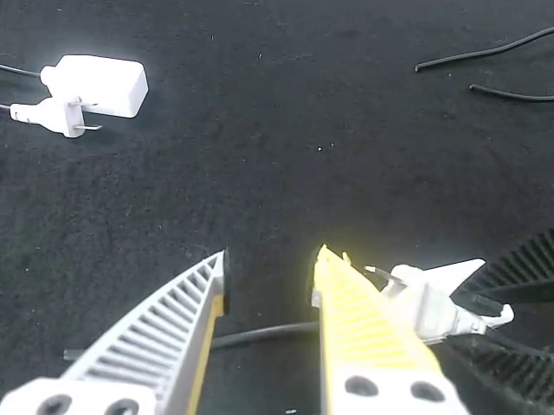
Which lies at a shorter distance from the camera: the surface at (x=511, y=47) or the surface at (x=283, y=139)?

It's the surface at (x=283, y=139).

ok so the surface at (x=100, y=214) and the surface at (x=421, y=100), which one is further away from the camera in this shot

I think the surface at (x=421, y=100).

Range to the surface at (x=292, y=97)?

Around 25.3 centimetres.

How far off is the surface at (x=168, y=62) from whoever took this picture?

The surface at (x=168, y=62) sits about 26.3 centimetres away.

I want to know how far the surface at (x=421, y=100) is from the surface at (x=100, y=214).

They're about 20.7 centimetres apart.

